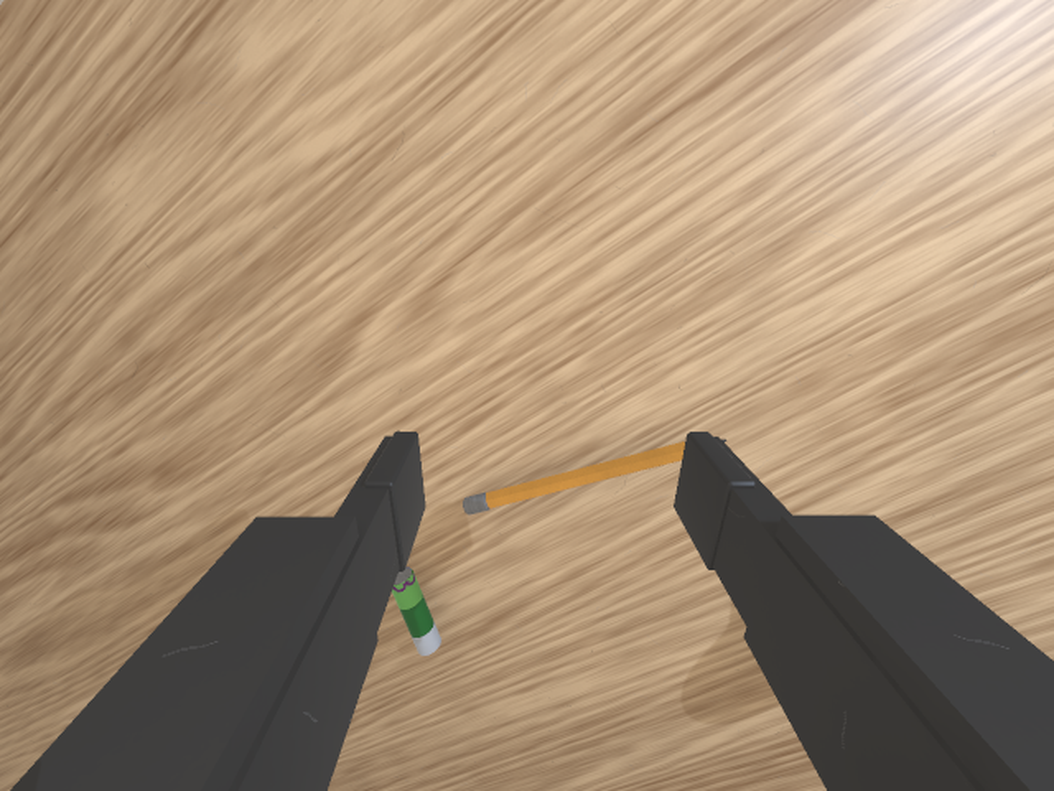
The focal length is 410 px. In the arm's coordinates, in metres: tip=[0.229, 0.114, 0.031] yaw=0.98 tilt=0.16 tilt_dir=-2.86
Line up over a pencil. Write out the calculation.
Pencil: at (575, 478)
Going straight down, the gripper lands at: (559, 395)
Gap right in the picture ≈ 0.009 m
Gap up in the picture ≈ -0.039 m
Picture right, in the arm's axes = (cos(yaw), sin(yaw)) = (cos(0.98), sin(0.98)) = (0.557, 0.830)
Picture up, in the arm's axes = (-sin(yaw), cos(yaw)) = (-0.830, 0.557)
Move = gap right × picture right + gap up × picture up = 0.009 × (0.557, 0.830) + (-0.039) × (-0.830, 0.557) = (0.037, -0.014) m
Goal = tip + move = (0.229, 0.114) + (0.037, -0.014) = (0.266, 0.100) m
Distance to move = √(0.037² + (-0.014)²) = 0.040 m
Lined up to begin with (within 0.02 m)? 0.040 ≥ 0.02, so no
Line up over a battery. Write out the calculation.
Battery: at (415, 613)
Going straight down, the gripper lands at: (559, 395)
Gap right in the picture ≈ -0.076 m
Gap up in the picture ≈ -0.126 m
Picture right, in the arm's axes = (cos(yaw), sin(yaw)) = (cos(0.98), sin(0.98)) = (0.557, 0.830)
Picture up, in the arm's axes = (-sin(yaw), cos(yaw)) = (-0.830, 0.557)
Move = gap right × picture right + gap up × picture up = -0.076 × (0.557, 0.830) + (-0.126) × (-0.830, 0.557) = (0.062, -0.133) m
Goal = tip + move = (0.229, 0.114) + (0.062, -0.133) = (0.291, -0.019) m
Distance to move = √(0.062² + (-0.133)²) = 0.147 m
Lined up to begin with (within 0.02 m)? 0.147 ≥ 0.02, so no
